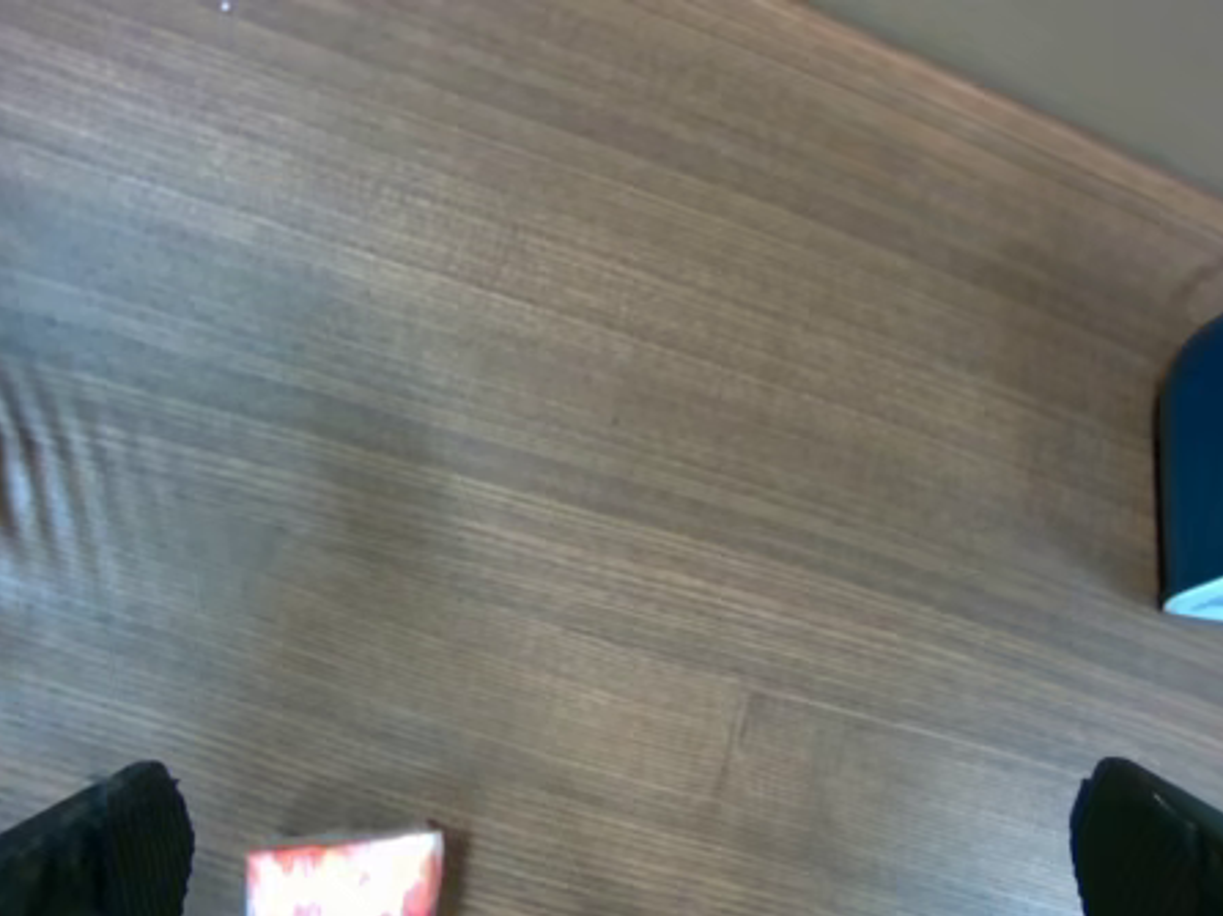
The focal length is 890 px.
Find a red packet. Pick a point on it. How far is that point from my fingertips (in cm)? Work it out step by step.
Where the fingertips would meet: at (625, 810), depth ≈ 9.5 cm
Red packet: at (344, 895), depth ≈ 23.6 cm
Ahead = object depth - fingertip depth = 23.6 - 9.5 = 14.1 cm
Right of the fingertips ≈ -7.7 cm
Down from the fingertips ≈ 7.3 cm
Distance = √(ahead² + right² + down²) = √(14.1² + (-7.7)² + 7.3²) = 17.6 cm
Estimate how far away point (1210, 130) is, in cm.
37.8
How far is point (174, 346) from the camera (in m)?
0.29
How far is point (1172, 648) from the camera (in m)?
0.35
